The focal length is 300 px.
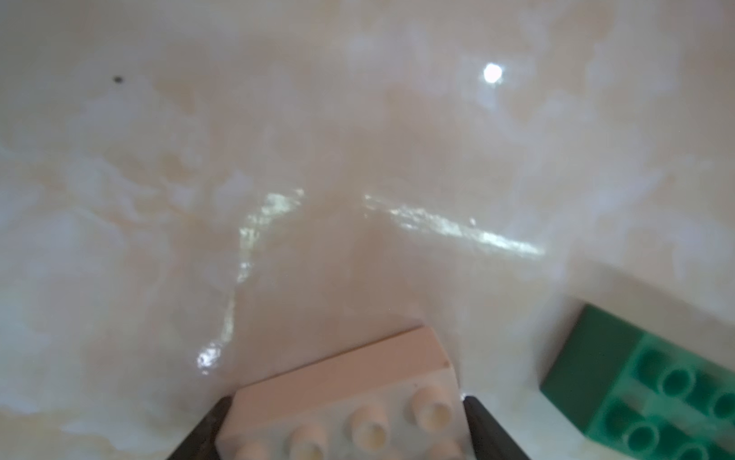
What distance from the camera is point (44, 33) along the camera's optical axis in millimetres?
73

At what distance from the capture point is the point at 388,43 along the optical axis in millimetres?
83

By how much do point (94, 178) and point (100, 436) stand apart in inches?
2.99

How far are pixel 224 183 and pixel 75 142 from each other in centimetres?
4.0

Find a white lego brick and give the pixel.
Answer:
(346, 437)

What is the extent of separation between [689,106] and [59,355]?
19.7 cm

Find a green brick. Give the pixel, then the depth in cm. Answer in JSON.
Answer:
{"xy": [679, 415], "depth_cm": 8.5}

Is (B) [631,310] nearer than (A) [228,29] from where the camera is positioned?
No

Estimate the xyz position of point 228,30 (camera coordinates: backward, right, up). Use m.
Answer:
(-0.078, -0.036, 0.048)

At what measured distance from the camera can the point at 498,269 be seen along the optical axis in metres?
0.095

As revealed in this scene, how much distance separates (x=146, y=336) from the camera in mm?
86

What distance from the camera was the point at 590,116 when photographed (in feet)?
0.300

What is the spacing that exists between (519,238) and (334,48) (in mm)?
73

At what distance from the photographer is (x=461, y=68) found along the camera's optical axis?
86 mm

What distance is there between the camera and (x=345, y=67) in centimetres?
8.2

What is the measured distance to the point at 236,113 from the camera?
0.081 meters

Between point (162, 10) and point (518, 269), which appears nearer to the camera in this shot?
point (162, 10)

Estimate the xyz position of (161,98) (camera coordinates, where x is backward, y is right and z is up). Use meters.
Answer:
(-0.078, -0.055, 0.033)
